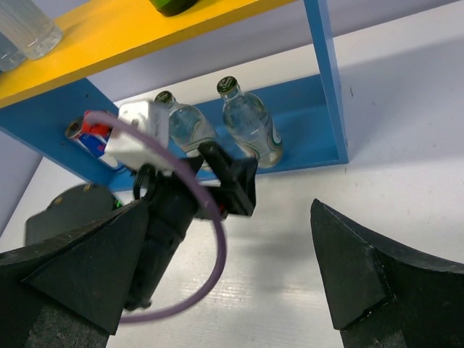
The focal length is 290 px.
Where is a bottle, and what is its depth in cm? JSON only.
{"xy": [249, 122], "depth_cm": 38.7}
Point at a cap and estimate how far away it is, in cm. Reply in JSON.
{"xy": [228, 83], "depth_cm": 35.3}
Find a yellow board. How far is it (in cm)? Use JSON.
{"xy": [109, 32], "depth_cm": 34.5}
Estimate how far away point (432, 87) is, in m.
0.440
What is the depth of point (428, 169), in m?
0.381
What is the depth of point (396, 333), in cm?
7.1
